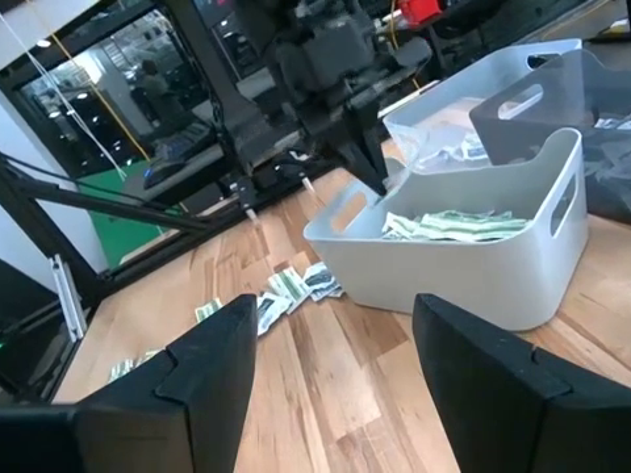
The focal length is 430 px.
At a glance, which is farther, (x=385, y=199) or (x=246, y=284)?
(x=246, y=284)

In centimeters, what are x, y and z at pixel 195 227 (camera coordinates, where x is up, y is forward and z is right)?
(1.5, 73.9, -21.2)

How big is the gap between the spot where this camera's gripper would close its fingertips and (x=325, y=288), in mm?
328

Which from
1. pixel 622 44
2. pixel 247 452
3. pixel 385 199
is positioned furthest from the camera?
pixel 622 44

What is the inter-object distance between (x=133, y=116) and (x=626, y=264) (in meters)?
3.67

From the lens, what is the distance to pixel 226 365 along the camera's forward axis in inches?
2.96

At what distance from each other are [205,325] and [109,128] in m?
3.79

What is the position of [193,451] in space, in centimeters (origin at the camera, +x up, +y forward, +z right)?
(-3.1, 6.1, -1.8)

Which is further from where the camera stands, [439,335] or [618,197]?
[618,197]

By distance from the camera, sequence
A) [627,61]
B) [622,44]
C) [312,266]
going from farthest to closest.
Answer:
1. [622,44]
2. [627,61]
3. [312,266]

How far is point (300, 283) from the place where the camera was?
1.535ft

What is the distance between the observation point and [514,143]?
1.259 feet

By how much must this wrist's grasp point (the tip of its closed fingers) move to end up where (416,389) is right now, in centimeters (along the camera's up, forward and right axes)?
(-8.4, 17.7, 6.1)

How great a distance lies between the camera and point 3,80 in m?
3.11

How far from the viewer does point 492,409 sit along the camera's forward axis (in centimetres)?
7.1

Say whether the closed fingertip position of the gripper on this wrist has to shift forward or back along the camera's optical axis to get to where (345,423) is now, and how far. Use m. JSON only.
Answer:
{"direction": "forward", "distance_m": 0.180}

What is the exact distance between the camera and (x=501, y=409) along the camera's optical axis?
6.9 centimetres

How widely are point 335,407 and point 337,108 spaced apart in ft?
0.75

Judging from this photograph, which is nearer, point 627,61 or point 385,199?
point 385,199

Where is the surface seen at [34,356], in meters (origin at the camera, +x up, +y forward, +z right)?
(-0.222, 0.757, -0.519)

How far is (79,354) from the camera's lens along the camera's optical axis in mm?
598

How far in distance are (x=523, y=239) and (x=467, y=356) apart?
0.19m

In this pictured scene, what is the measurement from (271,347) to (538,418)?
0.36m

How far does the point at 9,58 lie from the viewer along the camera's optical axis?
315.4cm

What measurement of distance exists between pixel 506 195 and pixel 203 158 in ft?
2.80

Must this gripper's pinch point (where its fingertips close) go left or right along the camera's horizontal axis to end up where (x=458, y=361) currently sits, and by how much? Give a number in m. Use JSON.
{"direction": "right", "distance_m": 0.020}

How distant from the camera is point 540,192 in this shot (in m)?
0.35
